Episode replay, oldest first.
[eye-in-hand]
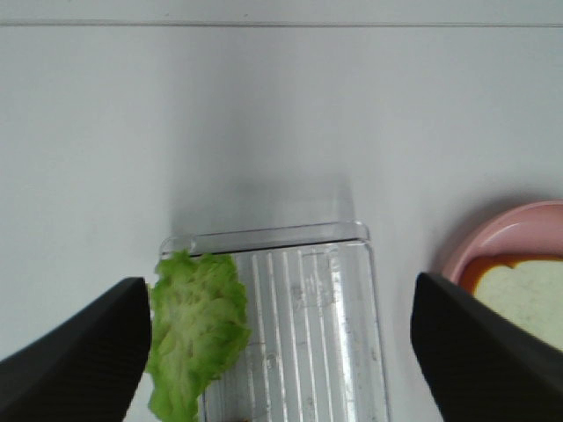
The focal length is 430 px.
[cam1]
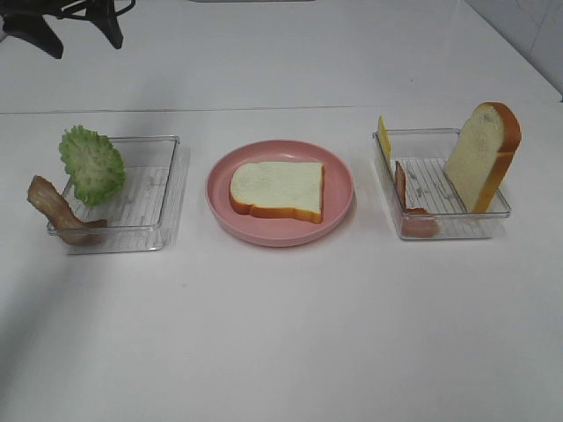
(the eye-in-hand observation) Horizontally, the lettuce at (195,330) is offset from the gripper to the left.
